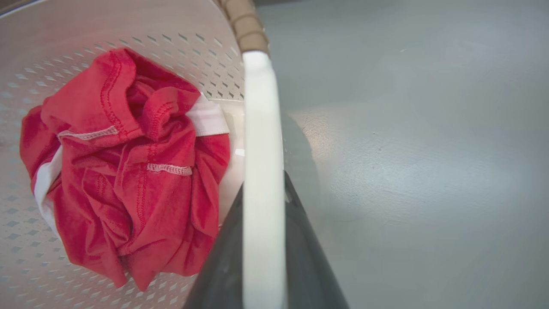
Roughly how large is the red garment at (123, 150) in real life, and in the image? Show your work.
True span: about 18.3 cm
Endpoints: (82, 72), (190, 275)
Apparent span = sqrt((190 - 82)^2 + (275 - 72)^2) = 230 px
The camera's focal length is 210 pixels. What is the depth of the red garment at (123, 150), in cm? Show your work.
Distance from the camera = focal length * true span / apparent span = 210 * 18.3 / 230 = 16.7 cm
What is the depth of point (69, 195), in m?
0.18
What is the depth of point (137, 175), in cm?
15.8
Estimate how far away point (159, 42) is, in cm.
14.6
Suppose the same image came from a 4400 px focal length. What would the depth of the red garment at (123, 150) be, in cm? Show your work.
Distance from the camera = focal length * true span / apparent span = 4400 * 18.3 / 230 = 350.1 cm
